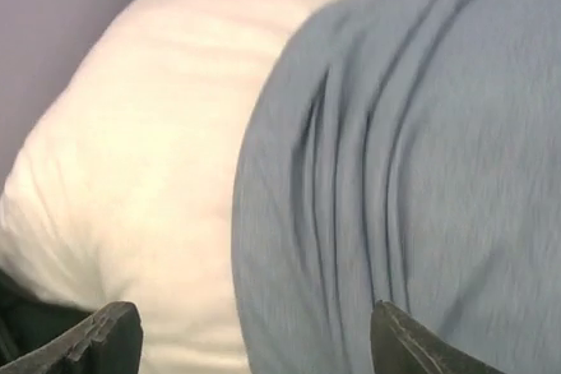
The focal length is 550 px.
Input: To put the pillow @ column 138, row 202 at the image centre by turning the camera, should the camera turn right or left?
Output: left
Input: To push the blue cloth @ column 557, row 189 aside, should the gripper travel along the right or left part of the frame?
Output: right
